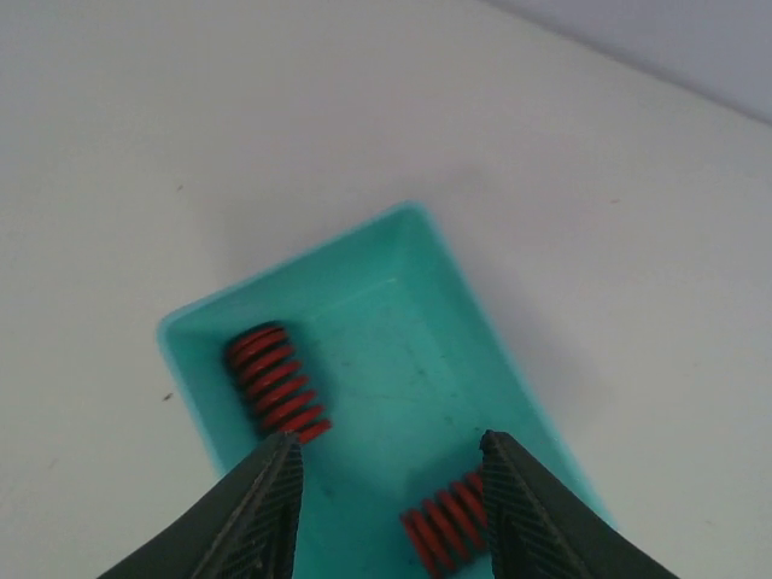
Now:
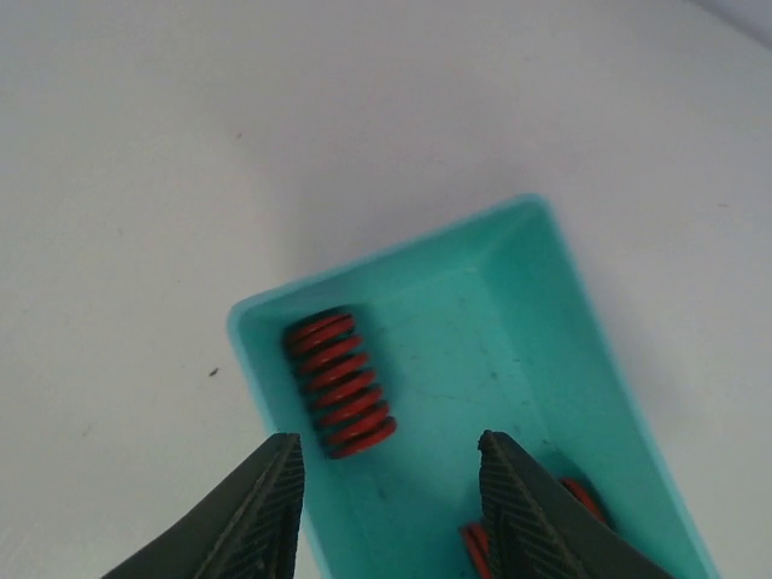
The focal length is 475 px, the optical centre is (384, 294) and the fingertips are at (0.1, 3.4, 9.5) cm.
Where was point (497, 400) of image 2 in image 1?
[427, 395]
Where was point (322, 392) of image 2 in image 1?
[259, 398]
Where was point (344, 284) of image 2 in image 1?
[270, 298]
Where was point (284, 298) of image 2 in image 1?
[210, 308]
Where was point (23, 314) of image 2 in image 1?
out of view
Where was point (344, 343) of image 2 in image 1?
[276, 351]
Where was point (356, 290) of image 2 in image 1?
[285, 305]
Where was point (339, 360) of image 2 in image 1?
[272, 367]
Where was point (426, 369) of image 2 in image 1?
[358, 373]
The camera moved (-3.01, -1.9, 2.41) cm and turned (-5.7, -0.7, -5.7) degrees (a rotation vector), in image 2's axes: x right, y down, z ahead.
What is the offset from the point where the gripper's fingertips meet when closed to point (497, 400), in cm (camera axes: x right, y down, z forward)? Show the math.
Same point in image 1: (427, 395)
Lens distortion: small
Corrected for the turn = (427, 395) rotated by (5.7, 0.7, 5.7) degrees = (424, 351)
Shift in x = 424 - 497 = -73 px
Pixels from centre = 424 - 384 = 40 px
Depth = (focal length * move right - pixels from centre * move ahead) / shift = (475 * (-3.01) - 40 * 2.41) / (-73) = (-1429.75 - 96.4) / (-73) = -1526.15 / (-73) = 20.9 cm
Right of the camera = (x - centre x) * depth / focal length = (497 - 384) * 20.9 / 475 = 5.0 cm
Down from the camera = (y - centre y) * depth / focal length = (400 - 294) * 20.9 / 475 = 4.7 cm
From the fingertips = (right, down, depth) - fingertips = (5.0, 4.7, 20.9) - (0.1, 3.4, 9.5) = (4.9, 1.3, 11.4) cm
Between the fingers? no
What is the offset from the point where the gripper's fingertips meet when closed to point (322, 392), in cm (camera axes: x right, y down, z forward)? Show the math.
Same point in image 1: (259, 398)
Lens distortion: small
Corrected for the turn = (259, 398) rotated by (5.7, 0.7, 5.7) degrees = (260, 337)
Shift in x = 260 - 322 = -62 px
Pixels from centre = 260 - 384 = -124 px
Depth = (focal length * move right - pixels from centre * move ahead) / shift = (475 * (-3.01) - (-124) * 2.41) / (-62) = (-1429.75 - (-298.84)) / (-62) = -1130.91 / (-62) = 18.2 cm
Right of the camera = (x - centre x) * depth / focal length = (322 - 384) * 18.2 / 475 = -2.4 cm
Down from the camera = (y - centre y) * depth / focal length = (392 - 294) * 18.2 / 475 = 3.8 cm
From the fingertips = (right, down, depth) - fingertips = (-2.4, 3.8, 18.2) - (0.1, 3.4, 9.5) = (-2.5, 0.4, 8.7) cm
Between the fingers? no
